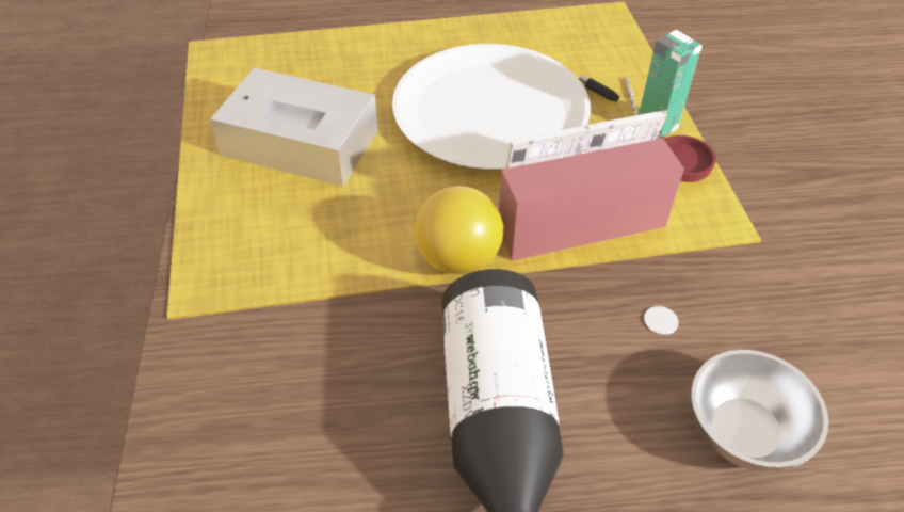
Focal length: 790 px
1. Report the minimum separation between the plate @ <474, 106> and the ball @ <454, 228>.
6.2 centimetres.
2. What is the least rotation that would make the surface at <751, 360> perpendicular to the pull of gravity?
78 degrees.
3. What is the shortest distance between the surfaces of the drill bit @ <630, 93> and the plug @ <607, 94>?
1.1 centimetres.
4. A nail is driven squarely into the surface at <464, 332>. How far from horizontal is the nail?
49 degrees.
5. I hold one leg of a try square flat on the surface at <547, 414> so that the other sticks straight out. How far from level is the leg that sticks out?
43 degrees.
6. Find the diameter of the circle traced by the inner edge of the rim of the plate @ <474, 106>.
17.4 centimetres.
